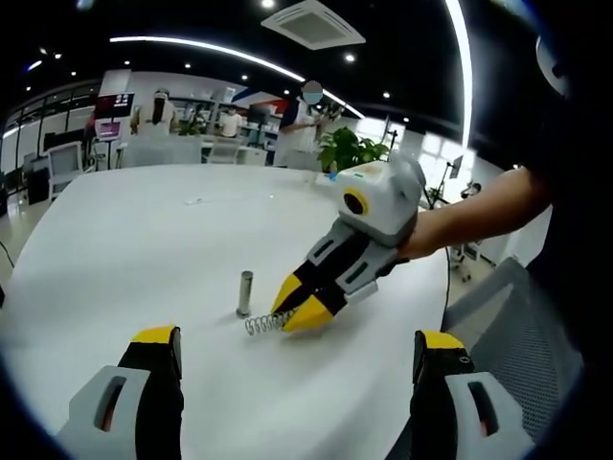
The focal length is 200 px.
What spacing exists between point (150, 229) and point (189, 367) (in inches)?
11.02

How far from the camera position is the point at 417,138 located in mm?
4186

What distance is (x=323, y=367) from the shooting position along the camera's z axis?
16.9 cm

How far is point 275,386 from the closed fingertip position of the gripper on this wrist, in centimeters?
7.9

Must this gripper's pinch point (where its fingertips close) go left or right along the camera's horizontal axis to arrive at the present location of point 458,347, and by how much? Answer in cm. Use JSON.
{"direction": "right", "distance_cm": 7.5}

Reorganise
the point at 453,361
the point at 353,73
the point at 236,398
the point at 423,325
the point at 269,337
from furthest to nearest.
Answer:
the point at 353,73 > the point at 423,325 > the point at 269,337 > the point at 236,398 > the point at 453,361

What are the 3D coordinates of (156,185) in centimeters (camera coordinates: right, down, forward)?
(-47.4, -17.0, 51.8)

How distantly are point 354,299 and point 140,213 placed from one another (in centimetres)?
44.8

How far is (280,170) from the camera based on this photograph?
1.287m

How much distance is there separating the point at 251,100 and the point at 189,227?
565.6 centimetres

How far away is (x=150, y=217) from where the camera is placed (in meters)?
0.338

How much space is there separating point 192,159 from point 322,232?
92.6 cm

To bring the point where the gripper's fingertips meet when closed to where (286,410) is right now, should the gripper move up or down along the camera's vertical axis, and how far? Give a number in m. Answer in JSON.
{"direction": "down", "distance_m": 0.082}

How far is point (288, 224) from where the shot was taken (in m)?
0.474

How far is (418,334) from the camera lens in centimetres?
9.4

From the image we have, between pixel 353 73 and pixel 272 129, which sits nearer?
pixel 353 73

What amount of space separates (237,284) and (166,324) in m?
0.110

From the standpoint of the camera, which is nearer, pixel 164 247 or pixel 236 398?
pixel 236 398

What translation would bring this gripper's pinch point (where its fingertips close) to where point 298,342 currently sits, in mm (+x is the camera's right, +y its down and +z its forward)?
(-8, 51, 77)

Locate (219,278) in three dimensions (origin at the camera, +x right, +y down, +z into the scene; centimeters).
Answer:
(-11.0, 5.4, 25.0)

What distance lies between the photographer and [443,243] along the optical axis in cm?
20.4

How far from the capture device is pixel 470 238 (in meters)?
0.203

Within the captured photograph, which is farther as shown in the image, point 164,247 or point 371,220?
point 164,247

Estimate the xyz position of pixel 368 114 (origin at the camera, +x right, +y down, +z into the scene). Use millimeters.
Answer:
(1829, -3455, 4722)

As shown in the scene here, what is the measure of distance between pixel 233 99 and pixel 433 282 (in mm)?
5679

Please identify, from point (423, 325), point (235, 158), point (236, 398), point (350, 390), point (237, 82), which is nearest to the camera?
point (236, 398)

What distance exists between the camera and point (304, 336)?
0.660ft
